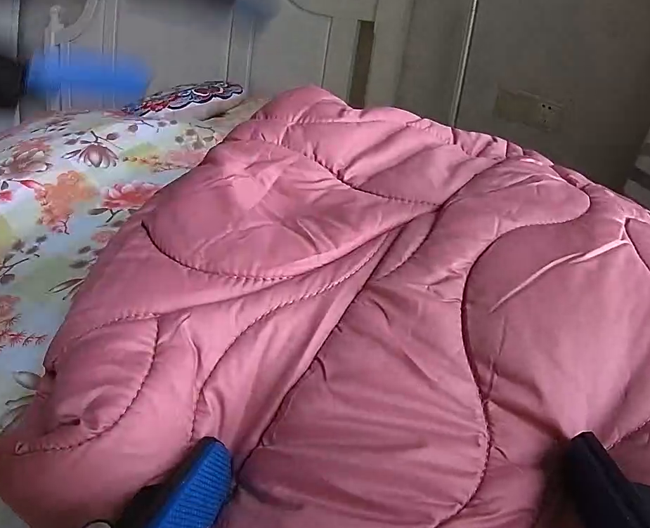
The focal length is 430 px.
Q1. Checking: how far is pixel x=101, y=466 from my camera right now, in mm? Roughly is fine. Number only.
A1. 87

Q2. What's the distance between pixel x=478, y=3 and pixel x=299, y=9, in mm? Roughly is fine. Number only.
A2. 476

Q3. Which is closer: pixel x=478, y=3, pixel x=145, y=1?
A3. pixel x=478, y=3

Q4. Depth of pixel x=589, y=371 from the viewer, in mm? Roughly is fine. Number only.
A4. 99

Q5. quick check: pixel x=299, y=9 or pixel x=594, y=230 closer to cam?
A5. pixel x=594, y=230

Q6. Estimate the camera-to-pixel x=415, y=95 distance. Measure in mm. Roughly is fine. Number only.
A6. 1077

